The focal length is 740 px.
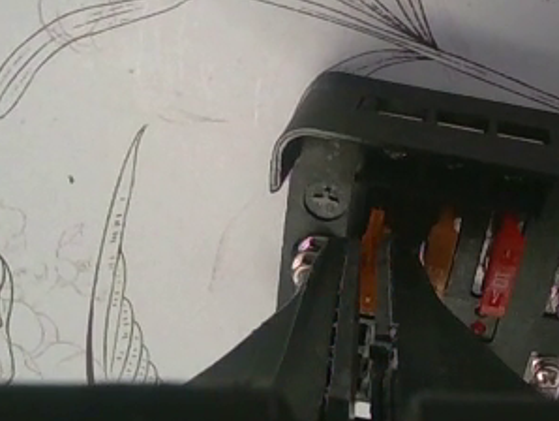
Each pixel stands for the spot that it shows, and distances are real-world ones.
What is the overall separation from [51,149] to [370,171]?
0.090 m

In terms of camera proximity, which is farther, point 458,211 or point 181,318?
point 181,318

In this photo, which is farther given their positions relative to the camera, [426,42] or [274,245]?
[274,245]

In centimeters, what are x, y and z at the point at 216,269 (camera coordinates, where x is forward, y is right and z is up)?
(20.1, -1.6, -1.5)

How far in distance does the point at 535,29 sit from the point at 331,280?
0.247 feet

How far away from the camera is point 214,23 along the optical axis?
0.166 metres

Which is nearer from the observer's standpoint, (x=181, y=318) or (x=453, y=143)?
(x=453, y=143)

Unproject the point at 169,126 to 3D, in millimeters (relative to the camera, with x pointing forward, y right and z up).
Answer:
(182, -26, 20)

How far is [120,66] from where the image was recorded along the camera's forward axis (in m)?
0.177

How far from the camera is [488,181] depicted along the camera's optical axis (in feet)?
0.458

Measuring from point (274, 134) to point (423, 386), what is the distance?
108 millimetres

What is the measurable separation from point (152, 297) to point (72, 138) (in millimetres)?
50

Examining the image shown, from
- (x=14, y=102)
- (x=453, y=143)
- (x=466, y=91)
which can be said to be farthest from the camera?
(x=14, y=102)

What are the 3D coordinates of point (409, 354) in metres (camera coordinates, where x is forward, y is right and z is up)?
(0.086, 0.015, -0.017)

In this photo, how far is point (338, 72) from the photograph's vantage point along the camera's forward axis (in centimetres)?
16.4

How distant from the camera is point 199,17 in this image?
0.166m

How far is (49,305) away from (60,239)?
24mm

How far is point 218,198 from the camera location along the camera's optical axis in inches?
7.45

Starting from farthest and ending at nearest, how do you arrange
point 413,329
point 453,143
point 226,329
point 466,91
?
point 226,329
point 466,91
point 453,143
point 413,329

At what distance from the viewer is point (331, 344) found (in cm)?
9.1

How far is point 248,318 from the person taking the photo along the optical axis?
207 mm

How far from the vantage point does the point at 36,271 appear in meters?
0.216

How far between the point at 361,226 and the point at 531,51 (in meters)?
0.053
